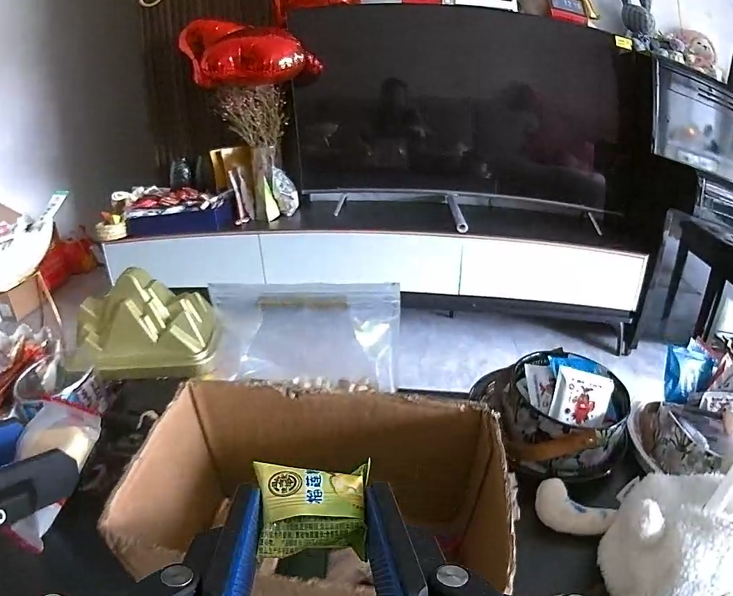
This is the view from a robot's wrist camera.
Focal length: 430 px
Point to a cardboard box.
(434, 457)
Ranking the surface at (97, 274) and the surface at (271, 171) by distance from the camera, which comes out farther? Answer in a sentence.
Out of the surface at (97, 274) and the surface at (271, 171), the one further from the camera is the surface at (97, 274).
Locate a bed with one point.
No bed in view, so I can't say.
